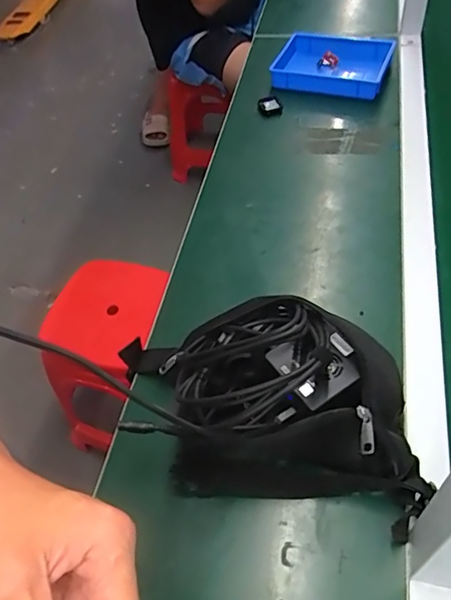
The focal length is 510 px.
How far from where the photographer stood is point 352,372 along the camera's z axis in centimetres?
45.1

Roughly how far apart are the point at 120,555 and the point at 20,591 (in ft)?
0.139

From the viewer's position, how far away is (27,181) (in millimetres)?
1932

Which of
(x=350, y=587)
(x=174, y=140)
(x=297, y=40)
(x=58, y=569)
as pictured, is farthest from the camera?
(x=174, y=140)

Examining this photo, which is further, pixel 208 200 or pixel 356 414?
pixel 208 200

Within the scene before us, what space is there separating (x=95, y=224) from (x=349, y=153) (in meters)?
1.214

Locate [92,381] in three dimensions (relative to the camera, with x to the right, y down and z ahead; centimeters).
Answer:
(-26.3, 16.2, 100.6)

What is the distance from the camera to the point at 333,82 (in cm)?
86.8

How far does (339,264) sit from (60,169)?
1592 mm

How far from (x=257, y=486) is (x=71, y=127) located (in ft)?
6.601

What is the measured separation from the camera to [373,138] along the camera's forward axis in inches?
31.68

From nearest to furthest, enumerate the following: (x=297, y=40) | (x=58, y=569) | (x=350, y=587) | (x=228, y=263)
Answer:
(x=58, y=569) < (x=350, y=587) < (x=228, y=263) < (x=297, y=40)

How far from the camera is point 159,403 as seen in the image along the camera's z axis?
575mm

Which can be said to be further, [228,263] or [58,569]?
[228,263]

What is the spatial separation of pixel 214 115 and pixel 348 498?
1630 millimetres

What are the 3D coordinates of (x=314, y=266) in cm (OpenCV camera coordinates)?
(11.6, -4.3, 66.1)

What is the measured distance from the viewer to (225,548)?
464mm

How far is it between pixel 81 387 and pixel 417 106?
0.792m

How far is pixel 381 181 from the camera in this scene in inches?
29.21

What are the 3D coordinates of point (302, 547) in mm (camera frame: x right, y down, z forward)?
(69, 222, 453)

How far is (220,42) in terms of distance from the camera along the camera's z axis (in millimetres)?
1342

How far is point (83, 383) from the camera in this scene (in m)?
1.010
